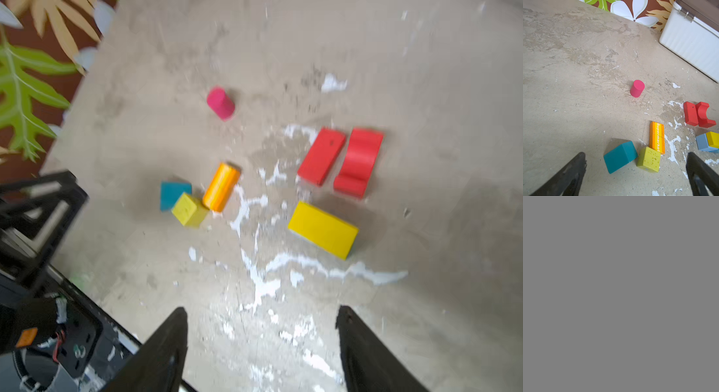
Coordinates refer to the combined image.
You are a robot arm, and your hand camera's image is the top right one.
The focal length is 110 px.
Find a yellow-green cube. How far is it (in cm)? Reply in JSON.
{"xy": [648, 159], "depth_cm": 18.5}
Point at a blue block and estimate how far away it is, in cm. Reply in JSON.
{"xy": [702, 142], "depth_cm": 25.8}
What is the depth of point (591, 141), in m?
0.198
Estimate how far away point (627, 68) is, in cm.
32.6
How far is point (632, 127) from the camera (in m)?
0.236
